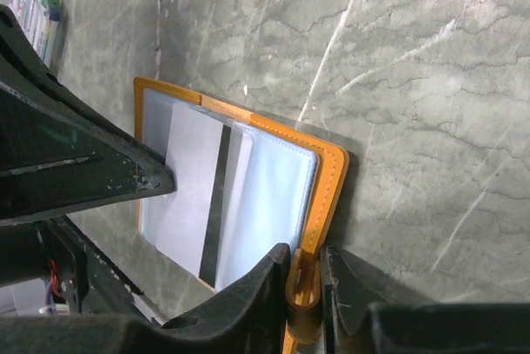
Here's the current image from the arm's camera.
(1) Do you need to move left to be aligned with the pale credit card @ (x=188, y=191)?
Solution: Yes
